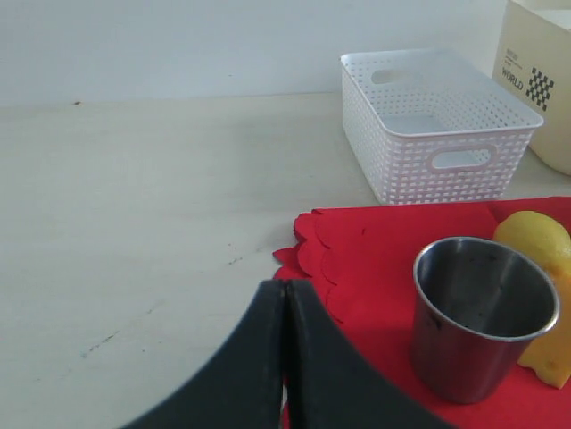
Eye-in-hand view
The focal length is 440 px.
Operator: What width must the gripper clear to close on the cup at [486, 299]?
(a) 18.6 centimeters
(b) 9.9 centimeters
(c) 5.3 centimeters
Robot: (b)
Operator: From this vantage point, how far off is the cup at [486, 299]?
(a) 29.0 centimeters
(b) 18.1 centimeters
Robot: (a)
